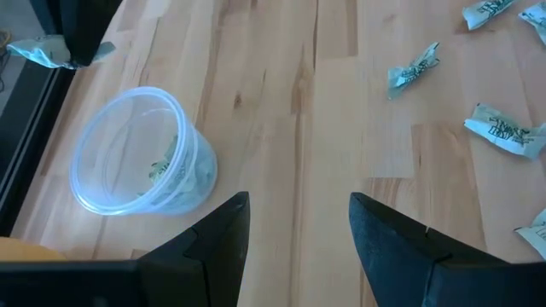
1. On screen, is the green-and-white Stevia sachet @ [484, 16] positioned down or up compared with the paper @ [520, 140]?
up
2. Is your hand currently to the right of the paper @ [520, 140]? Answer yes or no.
no
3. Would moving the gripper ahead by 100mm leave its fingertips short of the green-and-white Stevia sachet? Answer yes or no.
yes
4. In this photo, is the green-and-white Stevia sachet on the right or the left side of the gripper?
right
